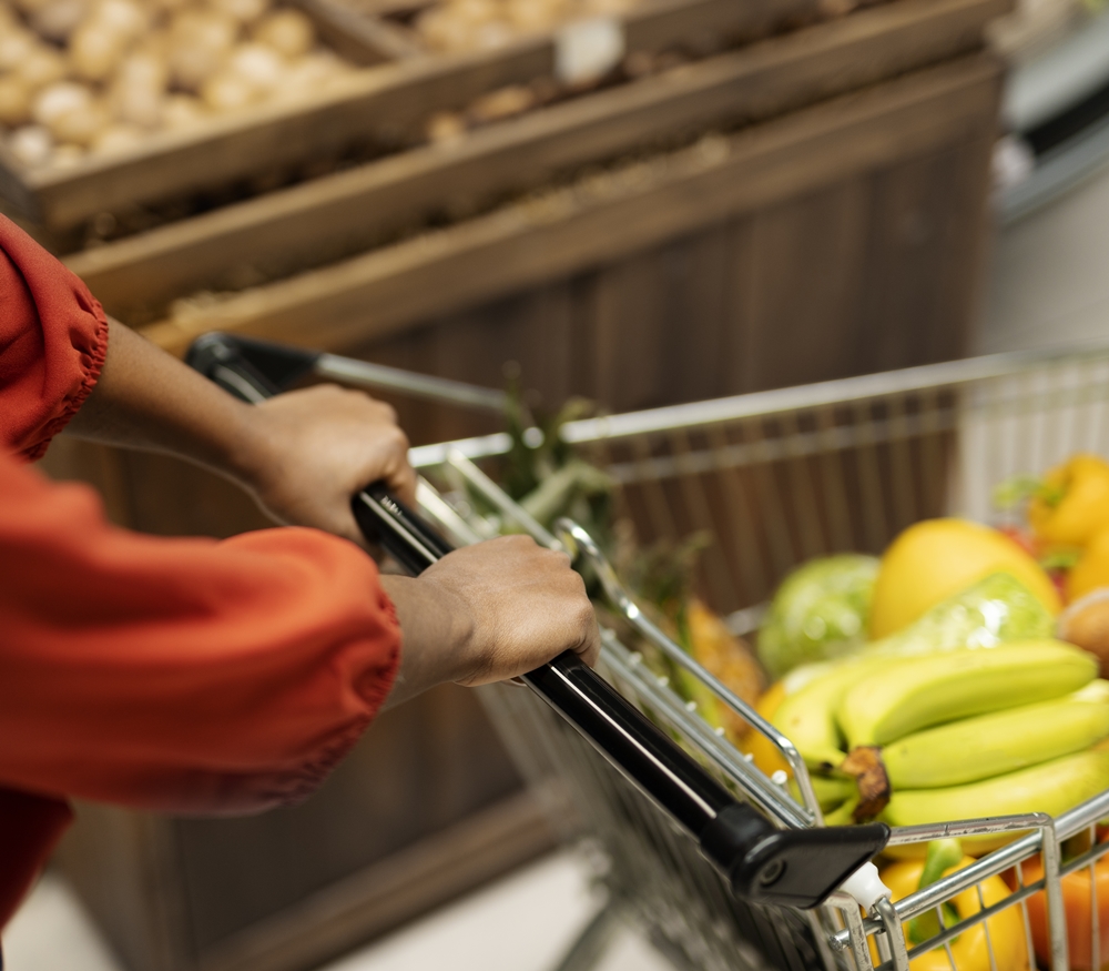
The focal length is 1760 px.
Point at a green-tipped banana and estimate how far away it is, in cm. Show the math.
Position in the image: (958, 687)
Opposite edges: (794, 740), (1094, 658)
Size in the image = √((1094 − 794)² + (740 − 658)²) = 311 px
Actual size ≈ 17.0 cm
Distance from the camera = focal length × actual size ÷ size in the image = 1760 × 17.0 ÷ 311 = 96.2 cm
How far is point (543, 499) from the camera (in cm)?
111.9
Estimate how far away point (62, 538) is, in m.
0.66
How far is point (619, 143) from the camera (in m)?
1.43
